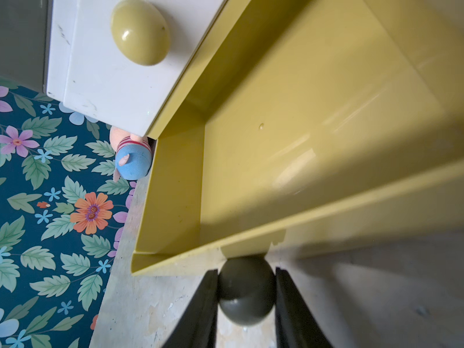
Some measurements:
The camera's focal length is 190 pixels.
Query: In the camera view, which horizontal direction from the gripper is the yellow drawer located at (176, 186) in?
Result: left
Query: Ignoring horizontal offset, is the dark knob down or up from the yellow drawer located at (176, 186) in the frame?
Result: down
Query: The yellow drawer located at (176, 186) is where the dark knob needs to go. Does it have to move closer to the camera or farther from the camera?
Result: farther
